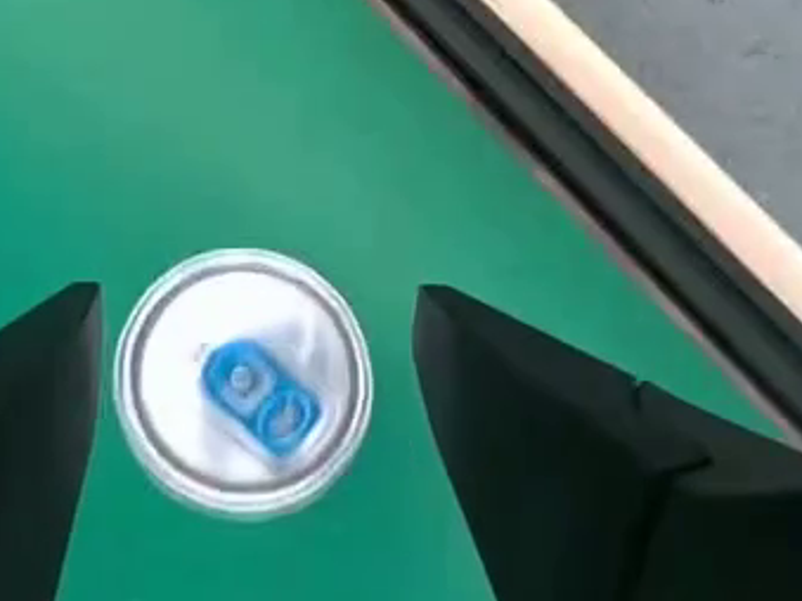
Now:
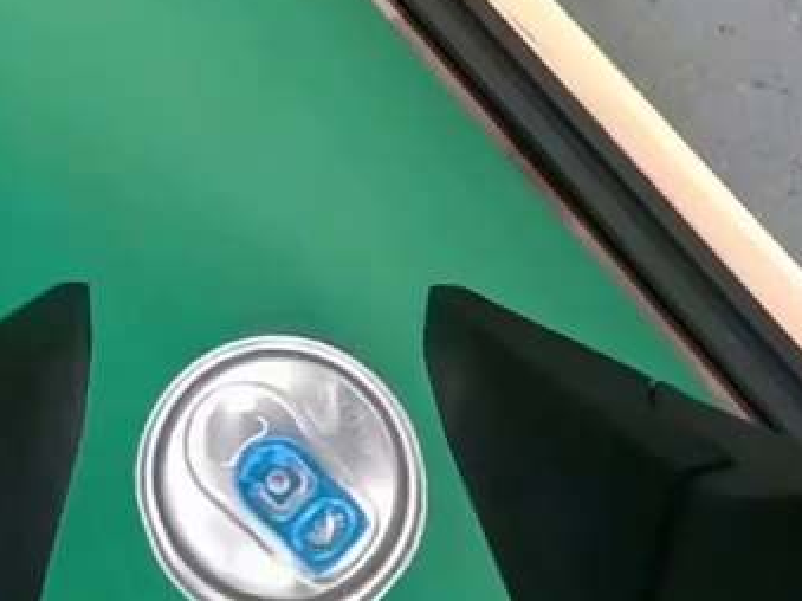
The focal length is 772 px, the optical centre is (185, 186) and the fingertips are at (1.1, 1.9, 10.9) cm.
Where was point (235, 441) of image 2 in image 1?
[202, 343]
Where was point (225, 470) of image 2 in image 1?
[195, 369]
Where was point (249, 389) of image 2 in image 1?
[216, 298]
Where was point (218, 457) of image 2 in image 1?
[189, 358]
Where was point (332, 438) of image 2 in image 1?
[288, 338]
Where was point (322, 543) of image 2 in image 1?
[282, 431]
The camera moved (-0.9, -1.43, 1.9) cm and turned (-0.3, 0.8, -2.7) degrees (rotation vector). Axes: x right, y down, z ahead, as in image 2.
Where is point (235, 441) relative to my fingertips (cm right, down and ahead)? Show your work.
In image 1: (202, 343)
Lens distortion: small
With the camera's turn undone = (202, 343) rotated by (0.3, -0.8, 2.7) degrees = (184, 339)
Disparity in y = 339 − 441 = -102 px
Pixels from centre = 339 − 186 = 153 px
Depth = (focal length × move down − pixels from centre × move ahead) / disparity = (772 × (-1.43) − 153 × 1.9) / (-102) = (-1103.96 − 290.7) / (-102) = -1394.66 / (-102) = 13.7 cm
Right of the camera = (x − centre x) × depth / focal length = (235 − 185) × 13.7 / 772 = 0.9 cm
Down from the camera = (y − centre y) × depth / focal length = (441 − 186) × 13.7 / 772 = 4.5 cm
From the fingertips = (right, down, depth) − fingertips = (0.9, 4.5, 13.7) − (1.1, 1.9, 10.9) = (-0.2, 2.6, 2.8) cm
Would the fingertips close on that exact spot? no
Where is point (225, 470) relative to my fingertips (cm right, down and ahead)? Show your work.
In image 1: (195, 369)
Lens distortion: small
With the camera's turn undone = (195, 369) rotated by (0.3, -0.8, 2.7) degrees = (176, 365)
Disparity in y = 365 − 470 = -105 px
Pixels from centre = 365 − 186 = 179 px
Depth = (focal length × move down − pixels from centre × move ahead) / disparity = (772 × (-1.43) − 179 × 1.9) / (-105) = (-1103.96 − 340.1) / (-105) = -1444.06 / (-105) = 13.8 cm
Right of the camera = (x − centre x) × depth / focal length = (225 − 185) × 13.8 / 772 = 0.7 cm
Down from the camera = (y − centre y) × depth / focal length = (470 − 186) × 13.8 / 772 = 5.1 cm
From the fingertips = (right, down, depth) − fingertips = (0.7, 5.1, 13.8) − (1.1, 1.9, 10.9) = (-0.4, 3.2, 2.9) cm
Would the fingertips close on that exact spot? no
